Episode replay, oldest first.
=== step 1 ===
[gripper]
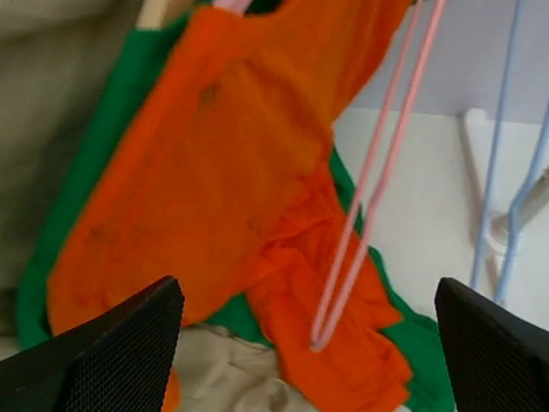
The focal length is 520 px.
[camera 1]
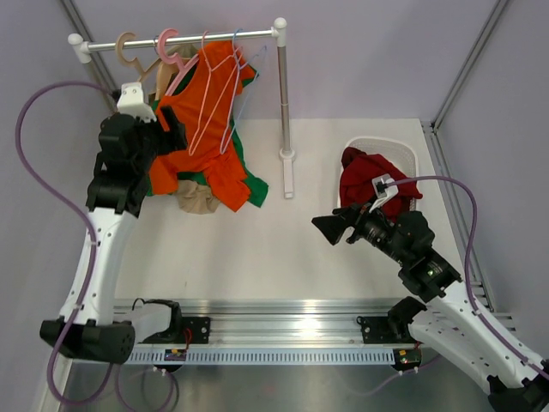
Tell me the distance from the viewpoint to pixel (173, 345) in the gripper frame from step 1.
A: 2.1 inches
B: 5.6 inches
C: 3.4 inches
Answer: B
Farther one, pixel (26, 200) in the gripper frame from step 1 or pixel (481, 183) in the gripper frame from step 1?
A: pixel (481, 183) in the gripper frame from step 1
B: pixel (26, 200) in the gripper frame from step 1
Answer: A
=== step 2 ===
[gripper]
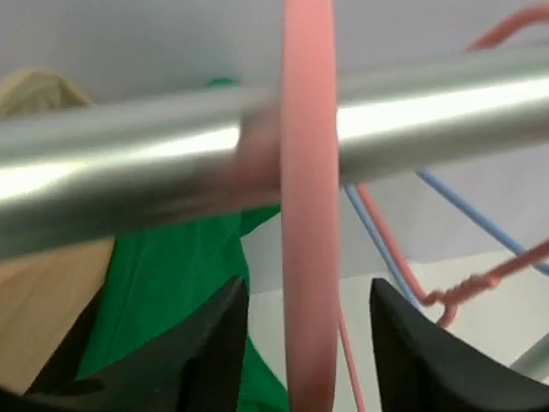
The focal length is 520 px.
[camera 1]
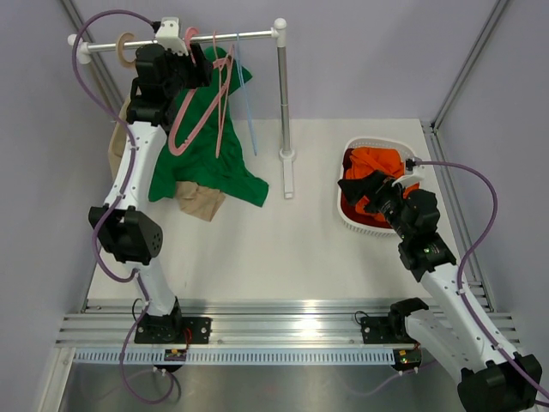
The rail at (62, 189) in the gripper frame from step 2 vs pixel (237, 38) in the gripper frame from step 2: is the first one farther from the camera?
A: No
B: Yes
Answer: A
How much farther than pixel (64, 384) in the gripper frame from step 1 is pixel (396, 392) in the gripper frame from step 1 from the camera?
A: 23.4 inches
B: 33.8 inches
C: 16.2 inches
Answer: C
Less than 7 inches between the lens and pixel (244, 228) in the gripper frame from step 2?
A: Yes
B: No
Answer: B
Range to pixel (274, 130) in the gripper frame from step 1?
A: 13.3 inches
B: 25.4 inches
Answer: A
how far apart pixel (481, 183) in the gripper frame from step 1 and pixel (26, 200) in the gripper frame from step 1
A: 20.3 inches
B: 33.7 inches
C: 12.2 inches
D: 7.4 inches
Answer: A
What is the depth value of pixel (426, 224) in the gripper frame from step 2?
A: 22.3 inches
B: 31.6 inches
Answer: A
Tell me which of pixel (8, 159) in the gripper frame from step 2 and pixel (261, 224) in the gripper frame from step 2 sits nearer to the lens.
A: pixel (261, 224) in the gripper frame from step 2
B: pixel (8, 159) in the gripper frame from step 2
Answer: B
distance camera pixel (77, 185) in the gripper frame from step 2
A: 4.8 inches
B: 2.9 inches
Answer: B
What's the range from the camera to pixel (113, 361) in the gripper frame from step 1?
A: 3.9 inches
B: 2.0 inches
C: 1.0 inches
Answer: A
